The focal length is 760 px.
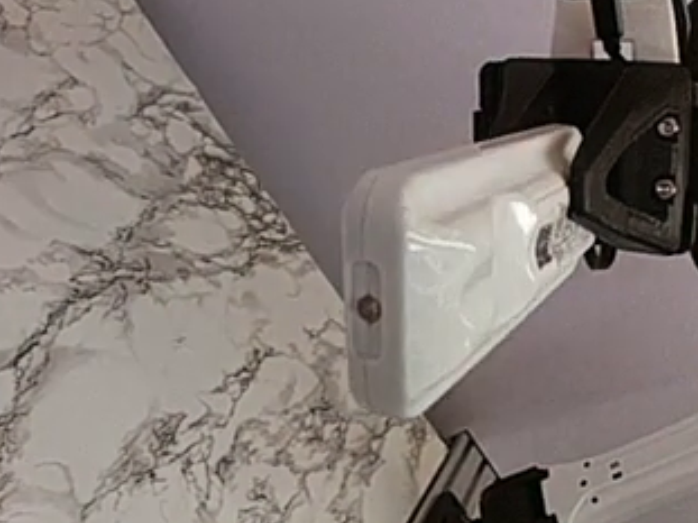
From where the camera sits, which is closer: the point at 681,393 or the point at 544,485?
the point at 544,485

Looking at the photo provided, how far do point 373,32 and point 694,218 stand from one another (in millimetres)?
586

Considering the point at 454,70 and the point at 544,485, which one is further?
the point at 454,70

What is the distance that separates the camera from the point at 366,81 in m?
0.801

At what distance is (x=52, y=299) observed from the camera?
521 mm

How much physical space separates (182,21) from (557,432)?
0.654 metres

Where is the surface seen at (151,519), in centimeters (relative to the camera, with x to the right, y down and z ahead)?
(-13.5, 17.5, 48.4)

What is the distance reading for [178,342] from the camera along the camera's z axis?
59.9 cm

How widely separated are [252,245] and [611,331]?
38.8cm

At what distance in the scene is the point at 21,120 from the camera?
0.588 m

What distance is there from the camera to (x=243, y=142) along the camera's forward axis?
87.5 centimetres

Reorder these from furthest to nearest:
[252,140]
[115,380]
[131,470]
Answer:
[252,140] → [115,380] → [131,470]

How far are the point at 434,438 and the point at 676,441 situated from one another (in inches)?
12.42

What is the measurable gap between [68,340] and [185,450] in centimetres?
11.8

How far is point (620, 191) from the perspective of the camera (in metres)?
0.241

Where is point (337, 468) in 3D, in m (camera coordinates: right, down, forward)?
(-0.010, 0.185, 0.665)

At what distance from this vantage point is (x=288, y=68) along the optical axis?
83.1 cm

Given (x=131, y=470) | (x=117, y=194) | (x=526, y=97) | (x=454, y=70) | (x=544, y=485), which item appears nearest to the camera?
(x=526, y=97)

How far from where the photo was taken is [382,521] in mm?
669

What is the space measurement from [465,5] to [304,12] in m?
0.182

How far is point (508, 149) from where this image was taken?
176mm

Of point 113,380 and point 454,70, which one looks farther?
point 454,70

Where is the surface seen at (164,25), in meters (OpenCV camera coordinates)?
(-0.225, -0.287, 0.877)
